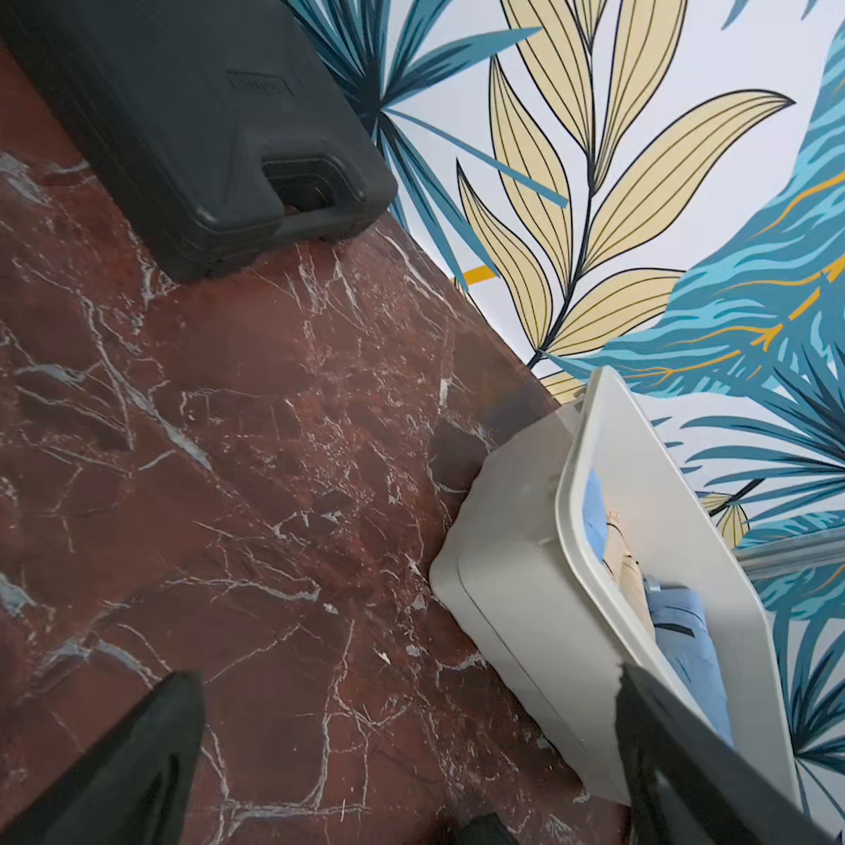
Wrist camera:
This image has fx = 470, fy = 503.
Measured from the fingertips, the black hard case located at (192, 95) is 33.9cm away.
Seen from the wrist camera, the off-white storage box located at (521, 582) is offset from the fingertips by 7.3cm to the right.
The forward distance from the fingertips along the gripper's pointing direction to the off-white storage box is 16.0cm.
